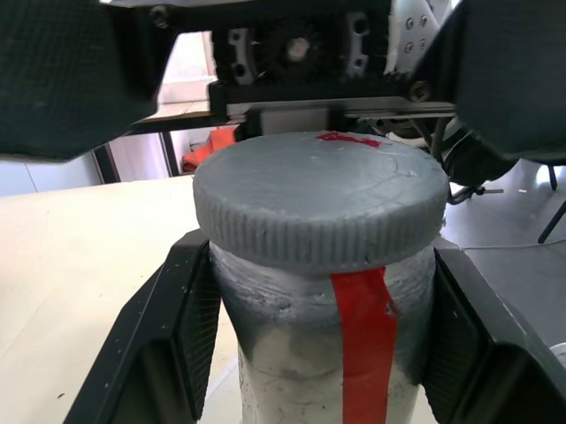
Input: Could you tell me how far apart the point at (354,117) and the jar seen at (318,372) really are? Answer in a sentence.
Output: I'd say 7 cm.
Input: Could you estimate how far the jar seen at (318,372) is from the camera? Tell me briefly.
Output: Somewhere near 7 cm.
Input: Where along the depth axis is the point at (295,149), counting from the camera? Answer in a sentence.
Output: Its depth is about 8 cm.
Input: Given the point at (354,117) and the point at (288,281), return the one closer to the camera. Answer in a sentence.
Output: That's the point at (288,281).
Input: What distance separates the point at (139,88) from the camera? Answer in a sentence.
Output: That's 9 cm.
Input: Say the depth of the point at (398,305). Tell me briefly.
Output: Looks like 6 cm.
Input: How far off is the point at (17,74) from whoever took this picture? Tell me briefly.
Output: 6 cm, roughly.
